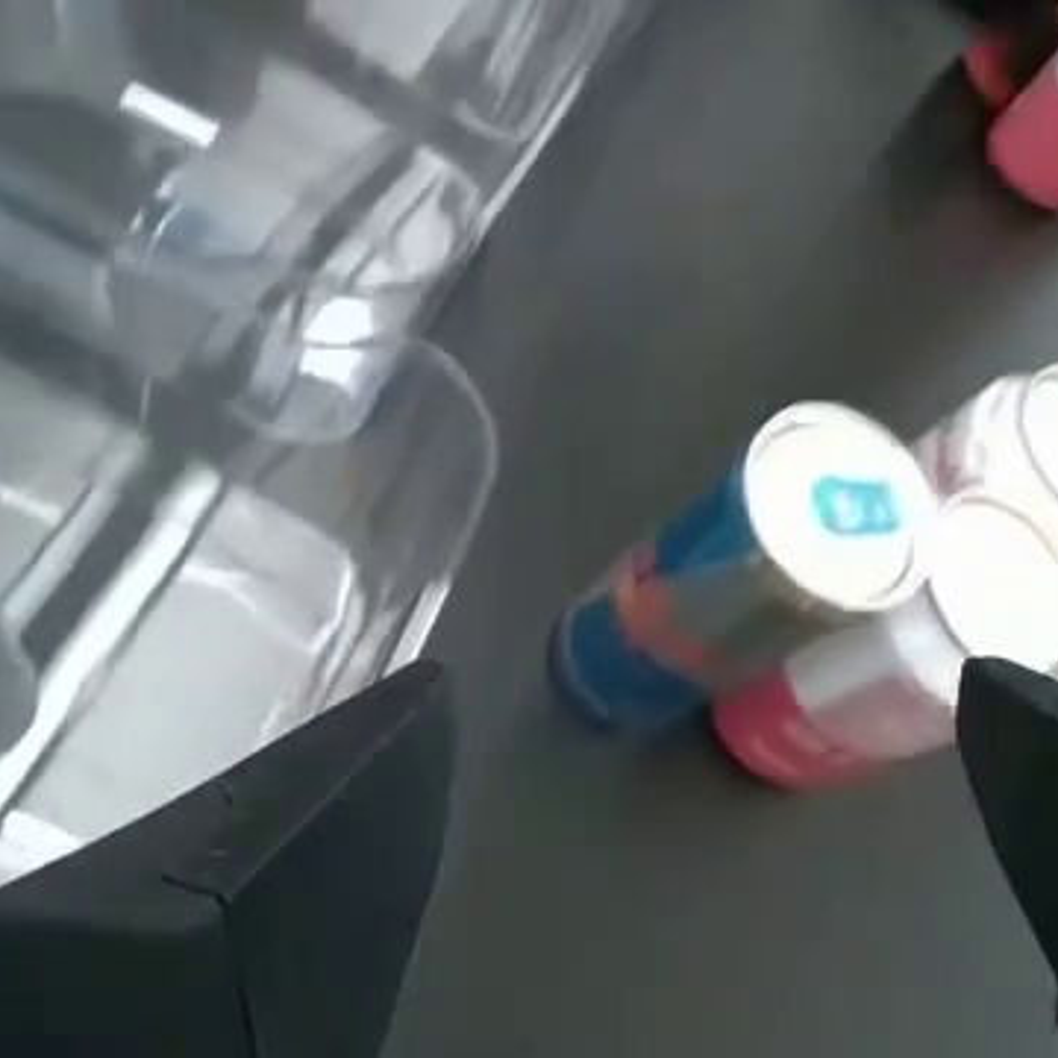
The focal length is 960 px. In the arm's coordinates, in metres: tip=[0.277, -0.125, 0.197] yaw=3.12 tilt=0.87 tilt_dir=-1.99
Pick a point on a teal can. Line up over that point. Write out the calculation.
Teal can: pixel (786, 545)
Spot straight below the gripper: (364, 867)
Gap right in the image: about 0.059 m
Gap up in the image: about 0.057 m
Image right, in the arm's axes = (cos(yaw), sin(yaw)) = (cos(3.12), sin(3.12)) = (-1.000, 0.022)
Image up, in the arm's axes = (-sin(yaw), cos(yaw)) = (-0.022, -1.000)
Move = gap right * image right + gap up * image up = 0.059 * (-1.000, 0.022) + 0.057 * (-0.022, -1.000) = (-0.060, -0.056) m
Goal = tip + move = (0.277, -0.125) + (-0.060, -0.056) = (0.217, -0.181) m
Distance to move = sqrt((-0.060)^2 + (-0.056)^2) = 0.082 m
Lined up already (within 0.02 m)? 0.082 >= 0.02, so no
